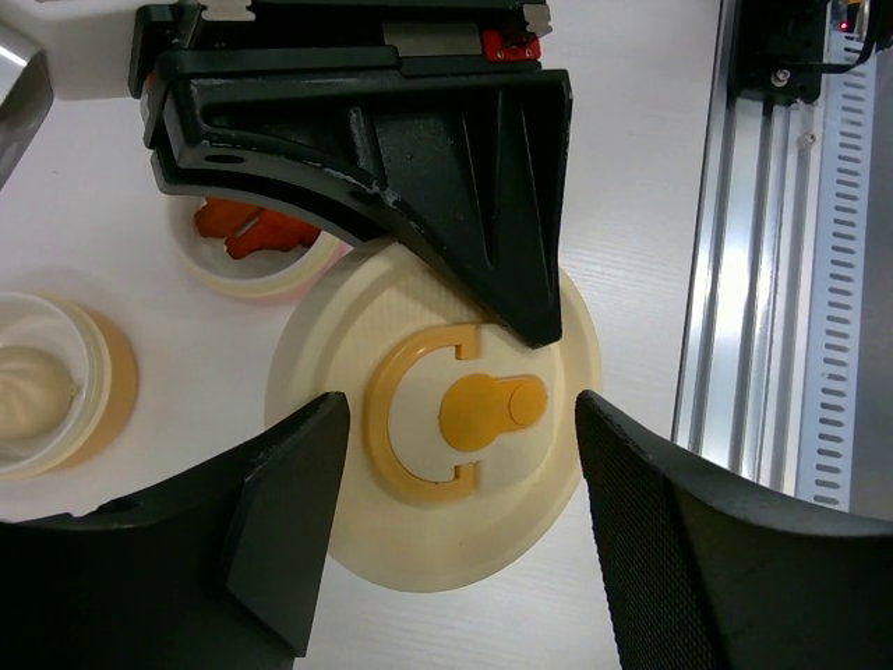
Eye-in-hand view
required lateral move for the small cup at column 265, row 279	left
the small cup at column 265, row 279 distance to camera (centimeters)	33.7
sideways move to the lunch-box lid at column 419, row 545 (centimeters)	left: 1.1
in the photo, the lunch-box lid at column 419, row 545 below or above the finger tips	below
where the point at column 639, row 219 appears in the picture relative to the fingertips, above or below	above
